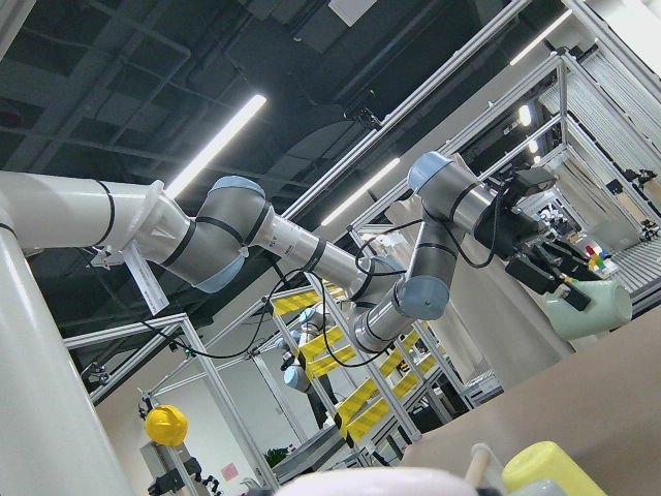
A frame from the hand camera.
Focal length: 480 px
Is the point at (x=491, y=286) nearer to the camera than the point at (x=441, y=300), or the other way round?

point at (x=441, y=300)

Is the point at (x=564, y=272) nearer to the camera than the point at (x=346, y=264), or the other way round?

point at (x=564, y=272)

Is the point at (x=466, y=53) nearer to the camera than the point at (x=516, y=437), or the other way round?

point at (x=516, y=437)

